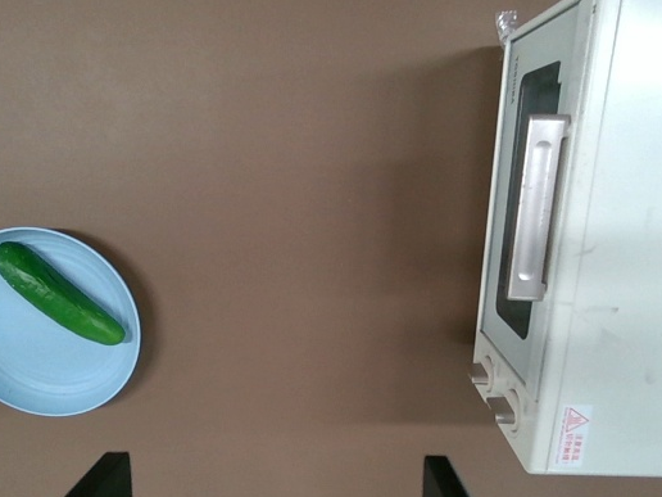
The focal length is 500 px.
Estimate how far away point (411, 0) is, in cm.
49.1
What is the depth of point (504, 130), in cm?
48.6
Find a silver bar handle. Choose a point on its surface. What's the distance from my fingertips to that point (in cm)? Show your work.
Where the fingertips would meet: pixel (286, 455), depth ≈ 15.5 cm
Silver bar handle: pixel (547, 127), depth ≈ 33.9 cm
Forward = object depth − fingertip depth = 33.9 − 15.5 = 18.4 cm
Right of the fingertips ≈ 16.8 cm
Down from the fingertips ≈ -16.2 cm
Distance = √(forward² + right² + down²) = √(18.4² + 16.8² + (-16.2)²) = 29.7 cm
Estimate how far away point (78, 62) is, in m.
0.506
